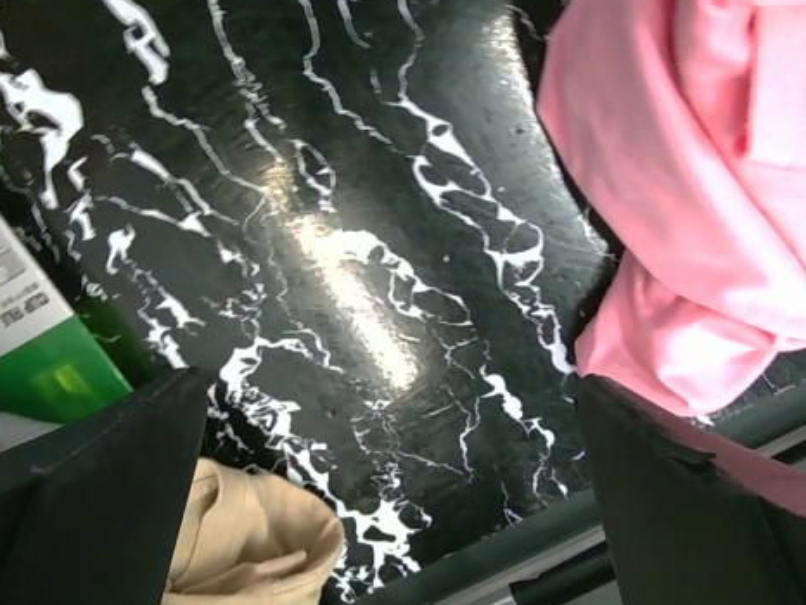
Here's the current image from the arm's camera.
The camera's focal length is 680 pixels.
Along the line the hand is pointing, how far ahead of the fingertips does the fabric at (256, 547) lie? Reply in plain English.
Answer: Ignoring sideways offset, the fabric at (256, 547) is ahead of the fingertips along the approach axis by 3.6 cm.
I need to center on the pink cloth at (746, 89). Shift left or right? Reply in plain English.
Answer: The pink cloth at (746, 89) is positioned to the gripper's right.
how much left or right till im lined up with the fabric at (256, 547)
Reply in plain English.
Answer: The lateral shift required before the jaws line up with the fabric at (256, 547) is 6.6 cm to the left.
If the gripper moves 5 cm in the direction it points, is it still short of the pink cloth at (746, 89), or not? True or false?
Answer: True
